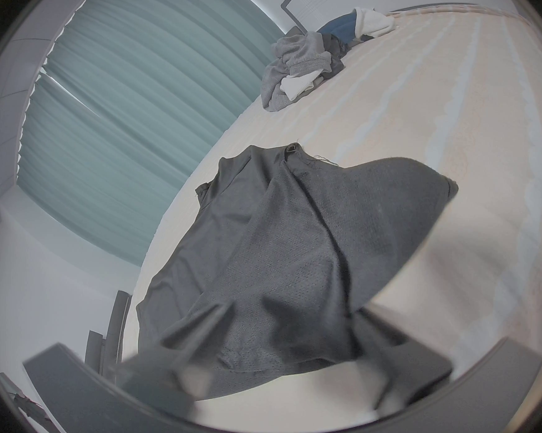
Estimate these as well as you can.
I'm trying to figure out if the spot at (379, 249) or the spot at (205, 231) is closer to the camera. Which? Tell me briefly.
Answer:
The spot at (379, 249) is closest.
I'm trying to figure out if the spot at (345, 99) or the spot at (194, 163) is closer to the camera. Which? Tell me briefly.
Answer:
The spot at (345, 99) is closest.
I'm trying to figure out if the spot at (417, 144) or the spot at (210, 131) is closer to the camera. Which? Tell me briefly.
Answer:
The spot at (417, 144) is closest.
how far is the spot at (230, 114) from the spot at (210, 131) in real life
Answer in cm. Tell me briefly.
Answer:
Just about 24.3 cm.
what is distance of the spot at (230, 114) to the camera
Answer in cm. Tell me briefly.
Answer:
Maybe 132.9 cm.
